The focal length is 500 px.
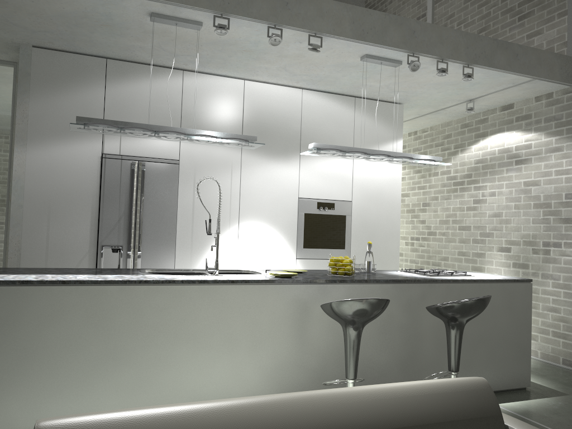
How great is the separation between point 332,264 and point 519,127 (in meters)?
3.38

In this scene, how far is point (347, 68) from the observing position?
16.5ft

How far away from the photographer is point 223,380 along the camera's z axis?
133 inches

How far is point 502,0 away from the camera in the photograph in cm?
627

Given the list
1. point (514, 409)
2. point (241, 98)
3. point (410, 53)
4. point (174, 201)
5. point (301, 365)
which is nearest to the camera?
point (301, 365)

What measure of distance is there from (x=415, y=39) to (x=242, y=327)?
3.00 metres

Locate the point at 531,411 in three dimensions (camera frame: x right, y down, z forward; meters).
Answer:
(1.90, 1.53, 3.84)

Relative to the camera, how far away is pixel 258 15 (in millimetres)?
3947

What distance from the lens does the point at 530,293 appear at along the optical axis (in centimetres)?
445

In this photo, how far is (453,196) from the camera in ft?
22.8

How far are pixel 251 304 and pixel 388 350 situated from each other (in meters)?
1.21

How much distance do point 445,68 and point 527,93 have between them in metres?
1.62

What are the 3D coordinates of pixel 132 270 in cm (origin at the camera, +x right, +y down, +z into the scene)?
(-120, 44, 388)

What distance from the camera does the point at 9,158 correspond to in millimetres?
5167

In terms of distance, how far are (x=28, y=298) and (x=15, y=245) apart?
194cm

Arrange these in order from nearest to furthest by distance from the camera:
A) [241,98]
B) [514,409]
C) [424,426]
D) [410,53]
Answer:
1. [424,426]
2. [514,409]
3. [410,53]
4. [241,98]

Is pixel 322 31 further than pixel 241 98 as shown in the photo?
No

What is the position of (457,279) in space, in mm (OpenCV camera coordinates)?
(1436, 544, 4142)

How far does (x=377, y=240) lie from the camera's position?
607 centimetres

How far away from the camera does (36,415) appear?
2.94 m

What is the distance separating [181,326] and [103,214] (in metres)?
2.06

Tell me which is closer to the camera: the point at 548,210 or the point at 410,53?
the point at 410,53

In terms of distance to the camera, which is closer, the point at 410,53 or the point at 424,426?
the point at 424,426
